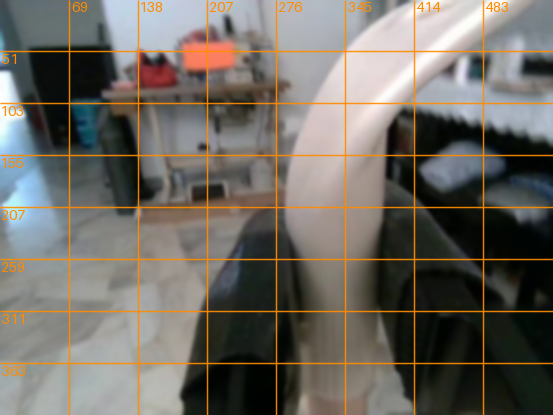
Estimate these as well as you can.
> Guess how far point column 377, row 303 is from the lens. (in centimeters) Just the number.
8.3
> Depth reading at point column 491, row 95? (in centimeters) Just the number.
104.6
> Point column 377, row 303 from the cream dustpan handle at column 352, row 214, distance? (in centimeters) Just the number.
2.7
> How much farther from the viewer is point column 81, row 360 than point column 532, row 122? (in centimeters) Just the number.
13.9
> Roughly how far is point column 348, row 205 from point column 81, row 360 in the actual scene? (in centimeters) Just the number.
122.9
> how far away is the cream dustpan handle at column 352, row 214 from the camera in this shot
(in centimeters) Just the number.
6.8
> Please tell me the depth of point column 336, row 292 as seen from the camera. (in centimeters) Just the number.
7.8
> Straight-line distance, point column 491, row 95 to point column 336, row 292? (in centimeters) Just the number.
119.5
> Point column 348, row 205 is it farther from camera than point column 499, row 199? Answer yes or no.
no
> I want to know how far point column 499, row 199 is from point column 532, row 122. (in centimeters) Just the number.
21.2
